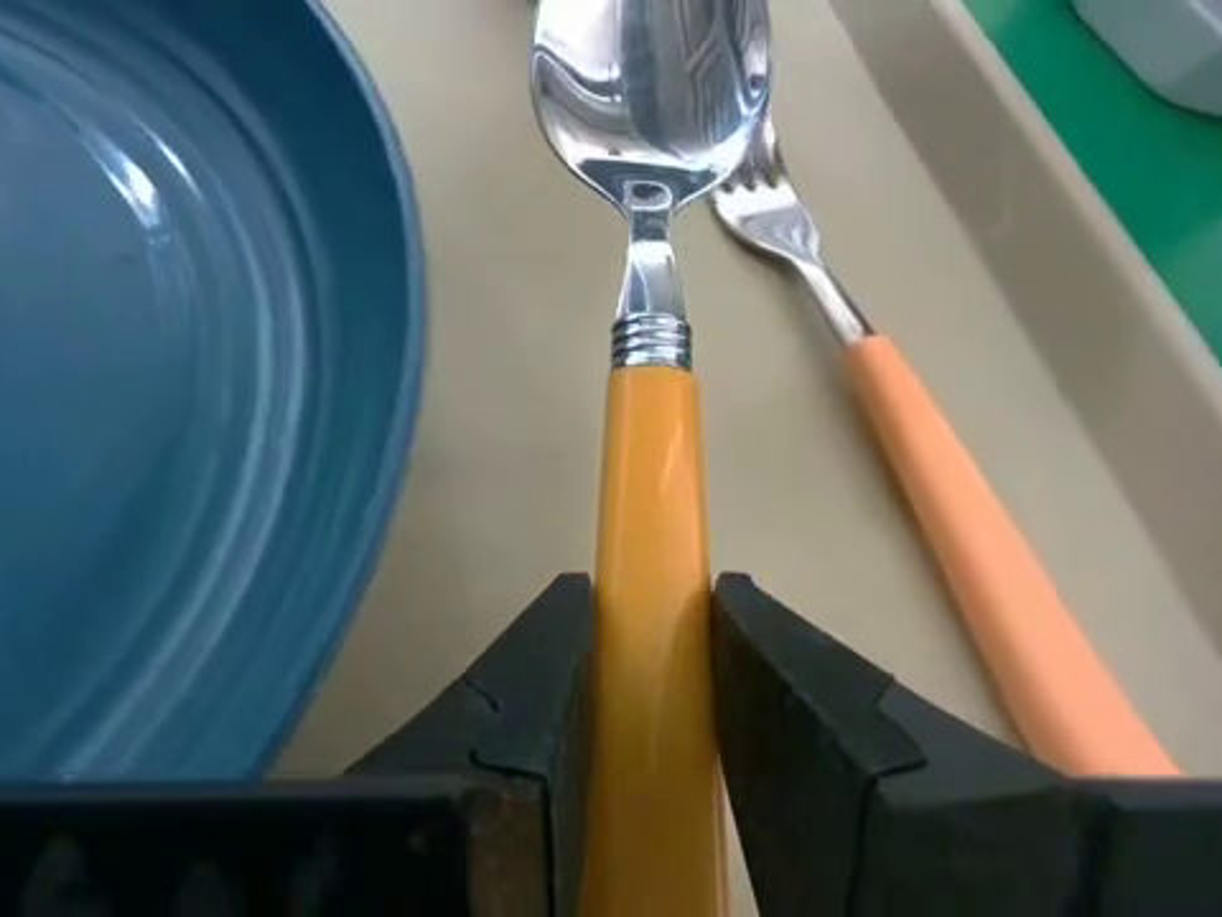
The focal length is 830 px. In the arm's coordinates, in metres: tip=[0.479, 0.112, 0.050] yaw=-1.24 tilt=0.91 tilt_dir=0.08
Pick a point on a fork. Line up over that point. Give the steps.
Fork: pixel (950, 520)
Going straight down, the gripper lands at: (651, 610)
Gap right in the image ≈ 0.072 m
Gap up in the image ≈ 0.032 m
Image right, in the arm's axes = (cos(yaw), sin(yaw)) = (cos(-1.24), sin(-1.24)) = (0.325, -0.946)
Image up, in the arm's axes = (-sin(yaw), cos(yaw)) = (0.946, 0.325)
Move = gap right × image right + gap up × image up = 0.072 × (0.325, -0.946) + 0.032 × (0.946, 0.325) = (0.054, -0.058) m
New position = tip + move = (0.479, 0.112) + (0.054, -0.058) = (0.533, 0.054) m
Length of the move = √(0.054² + (-0.058)²) = 0.079 m
Lined up to begin with (within 0.02 m)? 0.079 ≥ 0.02, so no
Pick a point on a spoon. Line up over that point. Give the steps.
Spoon: pixel (650, 383)
Going straight down, the gripper lands at: (651, 610)
Gap right in the image ≈ -0.004 m
Gap up in the image ≈ 0.029 m
Image right, in the arm's axes = (cos(yaw), sin(yaw)) = (cos(-1.24), sin(-1.24)) = (0.325, -0.946)
Image up, in the arm's axes = (-sin(yaw), cos(yaw)) = (0.946, 0.325)
Move = gap right × image right + gap up × image up = -0.004 × (0.325, -0.946) + 0.029 × (0.946, 0.325) = (0.026, 0.013) m
New position = tip + move = (0.479, 0.112) + (0.026, 0.013) = (0.505, 0.125) m
Length of the move = √(0.026² + 0.013²) = 0.029 m
Lined up to begin with (within 0.02 m)? 0.029 ≥ 0.02, so no
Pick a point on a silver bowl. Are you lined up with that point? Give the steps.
Silver bowl: pixel (650, 75)
Going straight down, the gripper lands at: (651, 610)
Gap right in the image ≈ -0.003 m
Gap up in the image ≈ 0.086 m
Image right, in the arm's axes = (cos(yaw), sin(yaw)) = (cos(-1.24), sin(-1.24)) = (0.325, -0.946)
Image up, in the arm's axes = (-sin(yaw), cos(yaw)) = (0.946, 0.325)
Move = gap right × image right + gap up × image up = -0.003 × (0.325, -0.946) + 0.086 × (0.946, 0.325) = (0.080, 0.031) m
New position = tip + move = (0.479, 0.112) + (0.080, 0.031) = (0.559, 0.143) m
Length of the move = √(0.080² + 0.031²) = 0.086 m
Lined up (within 0.02 m)? 0.086 ≥ 0.02, so no
